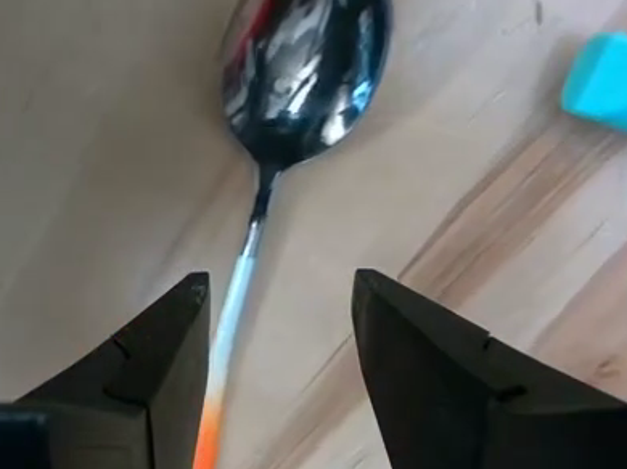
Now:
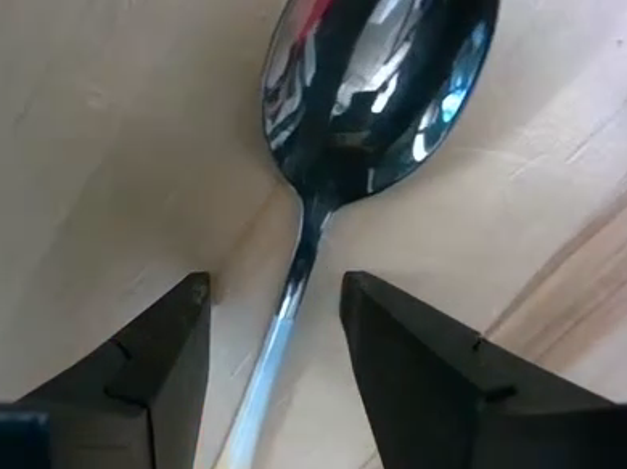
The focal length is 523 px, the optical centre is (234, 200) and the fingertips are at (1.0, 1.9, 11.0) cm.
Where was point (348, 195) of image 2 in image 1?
[291, 159]
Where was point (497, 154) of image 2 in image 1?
[409, 124]
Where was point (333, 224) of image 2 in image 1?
[281, 181]
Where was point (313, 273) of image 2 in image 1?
[268, 221]
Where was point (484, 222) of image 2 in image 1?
[400, 177]
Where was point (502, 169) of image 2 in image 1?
[414, 134]
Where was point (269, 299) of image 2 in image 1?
[234, 243]
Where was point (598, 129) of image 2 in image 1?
[489, 100]
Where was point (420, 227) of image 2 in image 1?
[350, 182]
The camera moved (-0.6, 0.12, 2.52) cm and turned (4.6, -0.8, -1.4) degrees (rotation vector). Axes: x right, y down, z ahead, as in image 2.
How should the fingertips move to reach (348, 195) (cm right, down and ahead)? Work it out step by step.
In image 1: (291, 159)
Lens distortion: small
With the camera's turn undone = (291, 159) rotated by (-4.6, 0.8, 1.4) degrees = (299, 203)
Parallax in x = 299 - 348 = -49 px
Pixels from centre = 299 - 234 = 65 px
Depth = (focal length · move right - pixels from centre · move ahead) / parallax = (523 · (-0.6) - 65 · 2.52) / (-49) = (-313.8 - 163.8) / (-49) = -477.6 / (-49) = 9.7 cm
Right of the camera = (x - centre x) · depth / focal length = (348 - 234) · 9.7 / 523 = 2.1 cm
Down from the camera = (y - centre y) · depth / focal length = (195 - 200) · 9.7 / 523 = -0.1 cm
Offset = (right, down, depth) - fingertips = (2.1, -0.1, 9.7) - (1.0, 1.9, 11.0) = (1.1, -2.0, -1.3) cm
Would closing now pinch that exact spot? no
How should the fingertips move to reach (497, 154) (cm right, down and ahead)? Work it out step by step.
In image 1: (409, 124)
Lens distortion: small
With the camera's turn undone = (409, 124) rotated by (-4.6, 0.8, 1.4) degrees = (417, 171)
Parallax in x = 417 - 497 = -80 px
Pixels from centre = 417 - 234 = 183 px
Depth = (focal length · move right - pixels from centre · move ahead) / parallax = (523 · (-0.6) - 183 · 2.52) / (-80) = (-313.8 - 461.16) / (-80) = -774.96 / (-80) = 9.7 cm
Right of the camera = (x - centre x) · depth / focal length = (497 - 234) · 9.7 / 523 = 4.9 cm
Down from the camera = (y - centre y) · depth / focal length = (154 - 200) · 9.7 / 523 = -0.9 cm
Offset = (right, down, depth) - fingertips = (4.9, -0.9, 9.7) - (1.0, 1.9, 11.0) = (3.9, -2.8, -1.3) cm
Would closing now pinch that exact spot? no
